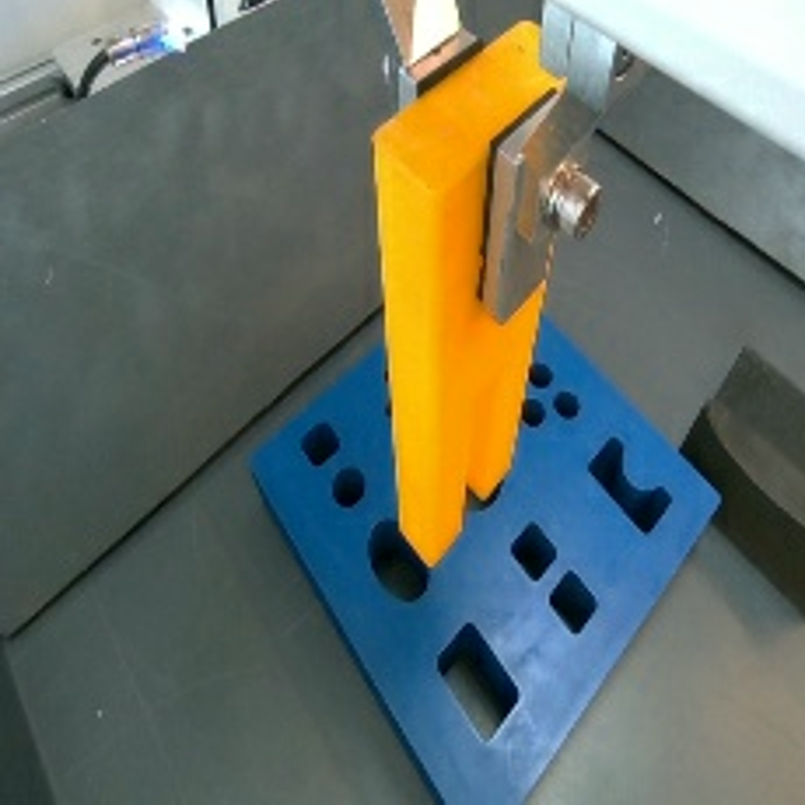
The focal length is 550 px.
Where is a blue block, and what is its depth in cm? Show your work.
Position in the image: (488, 575)
Opposite edges: (358, 653), (629, 405)
Size in the image = √((629 - 358)² + (653 - 405)²) = 367 px
Actual size ≈ 22.7 cm
Depth = focal length × actual size / size in the image = 550 × 22.7 / 367 = 34.0 cm
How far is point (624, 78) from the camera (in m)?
0.104
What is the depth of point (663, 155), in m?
0.600
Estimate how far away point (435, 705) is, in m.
0.304
